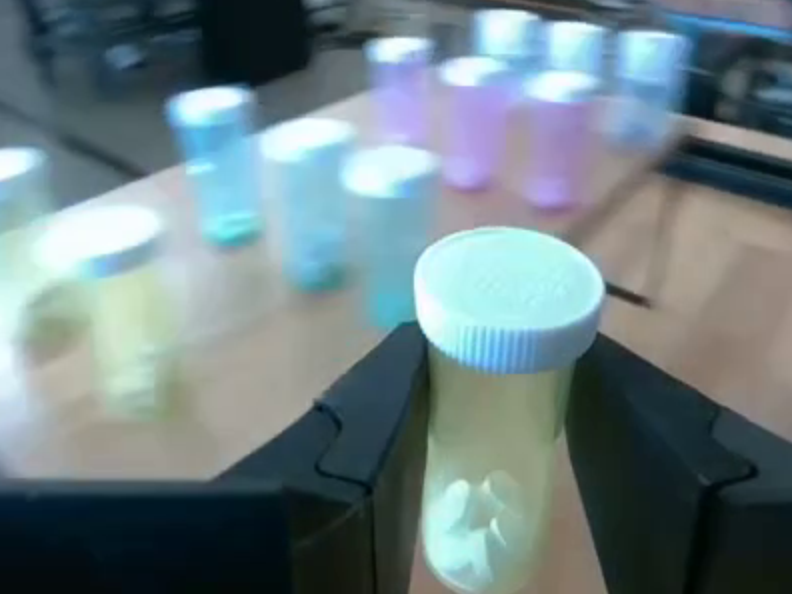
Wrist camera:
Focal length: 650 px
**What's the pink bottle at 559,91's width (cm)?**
2.7

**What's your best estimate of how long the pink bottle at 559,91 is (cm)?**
6.4

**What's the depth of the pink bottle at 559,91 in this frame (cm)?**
28.0

